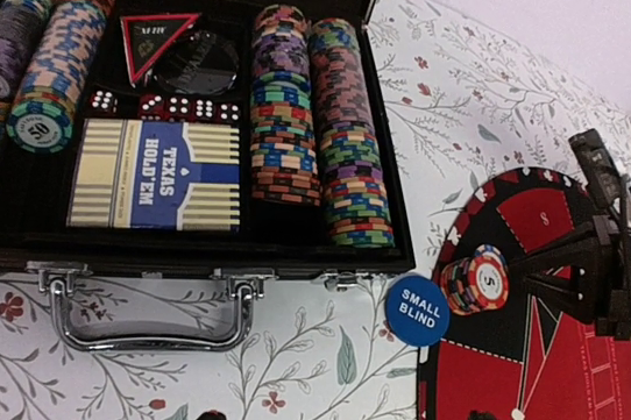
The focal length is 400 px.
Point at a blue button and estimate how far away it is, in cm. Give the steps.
Position in the image: (417, 311)
Edge pixels: (417, 276), (417, 346)
Size in pixels = 346 − 276 = 70 px
True size ≈ 4.8 cm
Distance from the camera = focal length × true size / size in pixels = 400 × 4.8 / 70 = 27.4 cm
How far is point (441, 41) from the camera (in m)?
0.410
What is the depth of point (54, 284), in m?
0.151
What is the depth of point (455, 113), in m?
0.365
